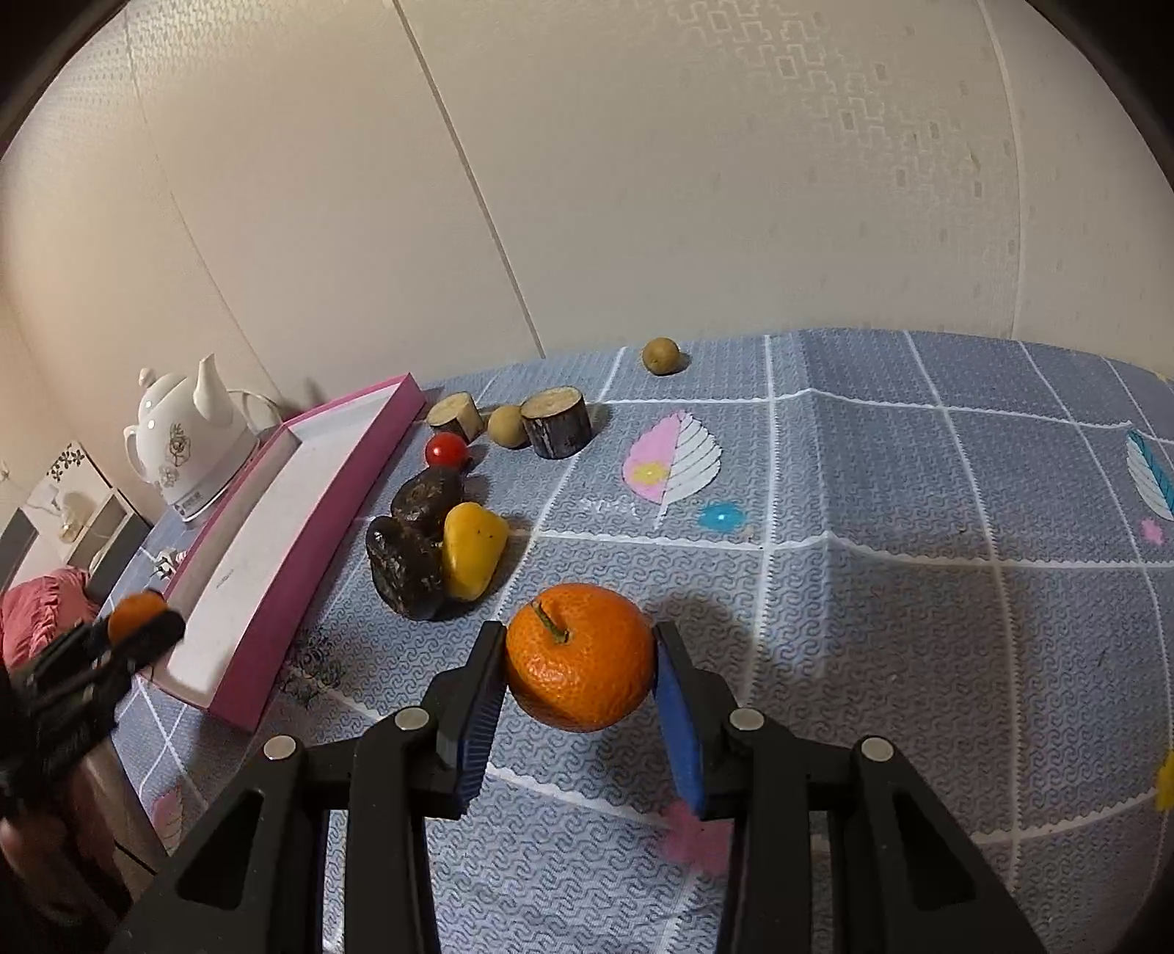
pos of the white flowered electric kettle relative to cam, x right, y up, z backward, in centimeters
(-41.2, 7.8, -38.3)
